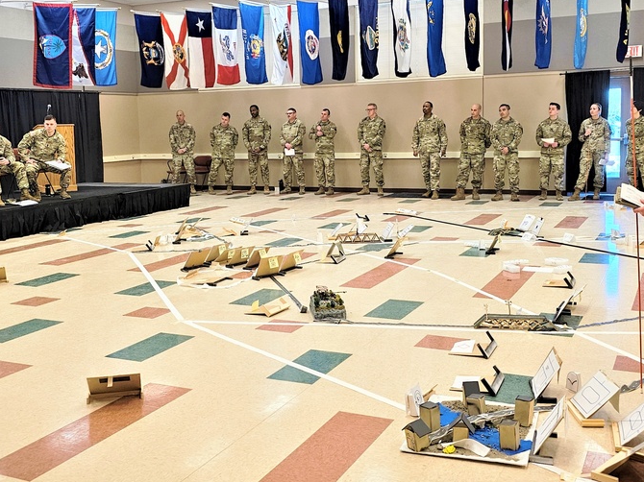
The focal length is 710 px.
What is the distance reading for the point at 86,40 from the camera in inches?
513

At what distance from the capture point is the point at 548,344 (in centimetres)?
492

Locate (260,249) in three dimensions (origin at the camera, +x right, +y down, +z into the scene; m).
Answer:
(-0.69, 0.09, 7.94)

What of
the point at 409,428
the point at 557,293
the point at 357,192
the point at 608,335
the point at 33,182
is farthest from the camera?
the point at 357,192

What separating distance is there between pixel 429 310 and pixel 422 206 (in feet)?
23.7

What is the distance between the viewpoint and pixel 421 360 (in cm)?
465

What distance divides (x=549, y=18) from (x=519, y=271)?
7.48m

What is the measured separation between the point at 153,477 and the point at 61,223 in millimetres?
8833

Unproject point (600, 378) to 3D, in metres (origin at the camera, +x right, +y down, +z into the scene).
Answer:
(1.40, 0.69, 3.69)

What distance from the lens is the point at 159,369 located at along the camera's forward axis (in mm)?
4627

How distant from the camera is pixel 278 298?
6.30m

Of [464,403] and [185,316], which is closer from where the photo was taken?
[464,403]

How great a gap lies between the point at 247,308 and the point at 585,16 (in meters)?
9.79

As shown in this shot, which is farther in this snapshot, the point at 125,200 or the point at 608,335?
the point at 125,200

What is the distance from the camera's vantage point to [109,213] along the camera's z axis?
12.3 m

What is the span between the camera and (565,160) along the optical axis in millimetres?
14063

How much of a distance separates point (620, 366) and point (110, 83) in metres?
11.7

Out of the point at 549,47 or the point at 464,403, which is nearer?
the point at 464,403

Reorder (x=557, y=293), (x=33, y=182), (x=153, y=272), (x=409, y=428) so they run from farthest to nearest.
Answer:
1. (x=33, y=182)
2. (x=153, y=272)
3. (x=557, y=293)
4. (x=409, y=428)

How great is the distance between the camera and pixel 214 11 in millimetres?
13528

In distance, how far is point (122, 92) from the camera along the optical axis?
57.8 ft

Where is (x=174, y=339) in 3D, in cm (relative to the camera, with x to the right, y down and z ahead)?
(-109, 72, 526)

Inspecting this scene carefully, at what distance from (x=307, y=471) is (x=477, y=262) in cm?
484
